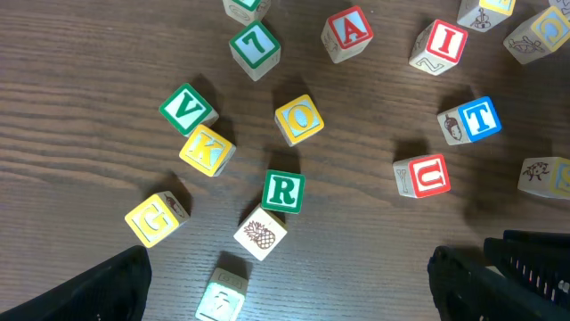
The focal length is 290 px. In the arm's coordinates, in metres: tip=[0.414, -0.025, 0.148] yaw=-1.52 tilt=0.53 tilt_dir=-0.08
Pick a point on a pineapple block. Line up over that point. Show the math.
Pineapple block: pixel (262, 231)
Going straight down, the gripper lands at: (272, 216)
Error right in the image ≈ -0.008 m
Error up in the image ≈ -0.012 m
Image right, in the arm's axes = (cos(yaw), sin(yaw)) = (cos(-1.52), sin(-1.52)) = (0.051, -0.999)
Image up, in the arm's axes = (-sin(yaw), cos(yaw)) = (0.999, 0.051)
Move = error right * image right + error up * image up = -0.008 * (0.051, -0.999) + (-0.012) * (0.999, 0.051) = (-0.012, 0.007) m
Goal = tip + move = (0.414, -0.025) + (-0.012, 0.007) = (0.402, -0.018) m
Distance to move = sqrt((-0.012)^2 + 0.007^2) = 0.014 m
Lined up before moving (within 0.02 m)? 0.014 < 0.02, so yes
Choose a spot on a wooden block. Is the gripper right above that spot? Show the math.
Wooden block: pixel (155, 218)
Going straight down, the gripper lands at: (272, 216)
Error right in the image ≈ -0.087 m
Error up in the image ≈ -0.003 m
Image right, in the arm's axes = (cos(yaw), sin(yaw)) = (cos(-1.52), sin(-1.52)) = (0.051, -0.999)
Image up, in the arm's axes = (-sin(yaw), cos(yaw)) = (0.999, 0.051)
Move = error right * image right + error up * image up = -0.087 * (0.051, -0.999) + (-0.003) * (0.999, 0.051) = (-0.007, 0.087) m
Goal = tip + move = (0.414, -0.025) + (-0.007, 0.087) = (0.407, 0.062) m
Distance to move = sqrt((-0.007)^2 + 0.087^2) = 0.087 m
Lined up (within 0.02 m)? 0.087 >= 0.02, so no
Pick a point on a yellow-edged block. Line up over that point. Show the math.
Yellow-edged block: pixel (208, 150)
Going straight down, the gripper lands at: (272, 216)
Error right in the image ≈ -0.049 m
Error up in the image ≈ 0.050 m
Image right, in the arm's axes = (cos(yaw), sin(yaw)) = (cos(-1.52), sin(-1.52)) = (0.051, -0.999)
Image up, in the arm's axes = (-sin(yaw), cos(yaw)) = (0.999, 0.051)
Move = error right * image right + error up * image up = -0.049 * (0.051, -0.999) + 0.050 * (0.999, 0.051) = (0.047, 0.052) m
Goal = tip + move = (0.414, -0.025) + (0.047, 0.052) = (0.461, 0.027) m
Distance to move = sqrt(0.047^2 + 0.052^2) = 0.070 m
Lined up before moving (within 0.02 m)? 0.070 >= 0.02, so no
